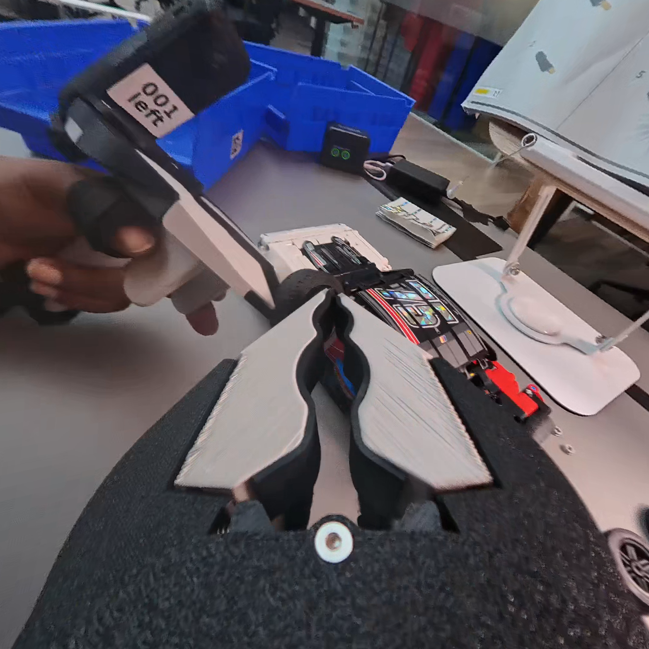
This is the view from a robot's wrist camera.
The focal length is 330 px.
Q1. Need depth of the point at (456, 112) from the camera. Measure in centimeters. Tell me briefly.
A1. Somewhere near 422.0cm.

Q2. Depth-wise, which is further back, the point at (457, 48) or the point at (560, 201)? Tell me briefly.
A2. The point at (457, 48) is further away.

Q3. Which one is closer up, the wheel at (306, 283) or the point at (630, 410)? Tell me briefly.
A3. The wheel at (306, 283) is closer to the camera.

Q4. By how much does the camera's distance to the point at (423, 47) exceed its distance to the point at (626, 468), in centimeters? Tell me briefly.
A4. It's 395.6cm deeper.

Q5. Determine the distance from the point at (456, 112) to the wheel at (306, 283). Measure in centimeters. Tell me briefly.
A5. 516.5cm or so.

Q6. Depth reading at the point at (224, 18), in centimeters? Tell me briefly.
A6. I'd estimate 18.7cm.

